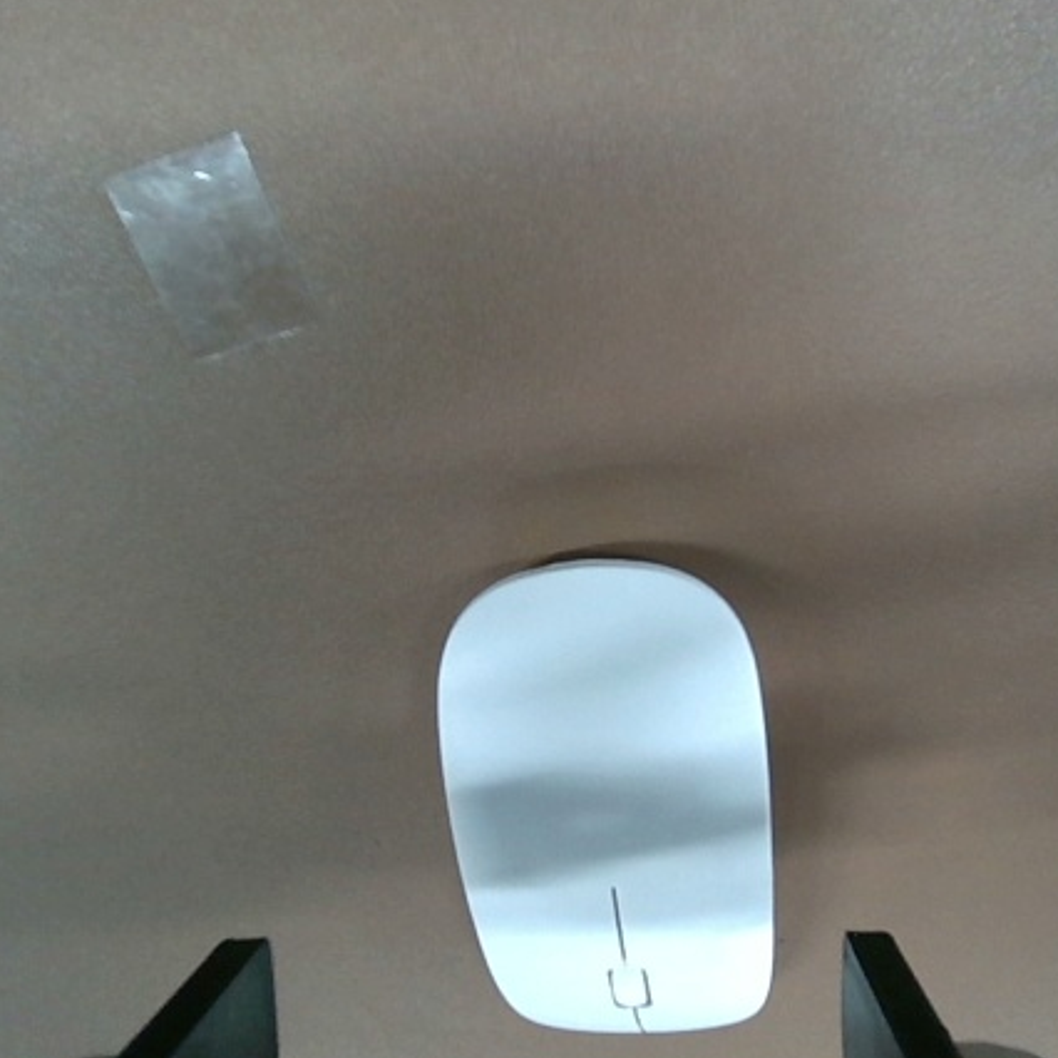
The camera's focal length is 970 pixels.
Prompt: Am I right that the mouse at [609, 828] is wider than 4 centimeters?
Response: yes

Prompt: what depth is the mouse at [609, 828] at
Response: about 17.6 centimeters

